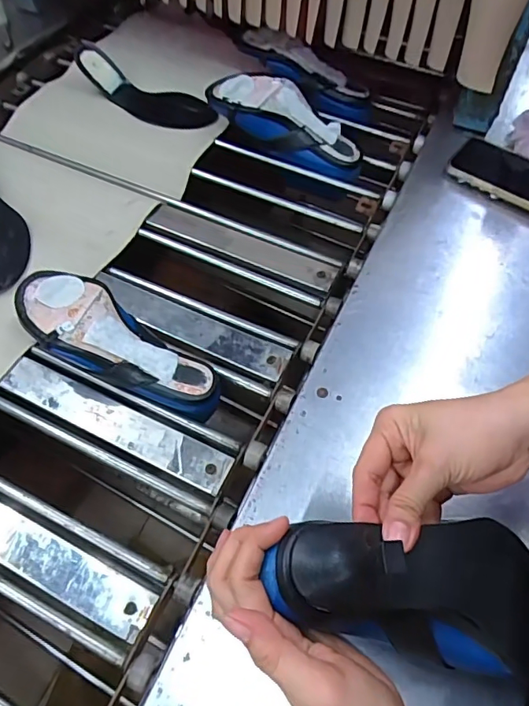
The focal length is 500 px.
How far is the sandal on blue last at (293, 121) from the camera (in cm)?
69.4
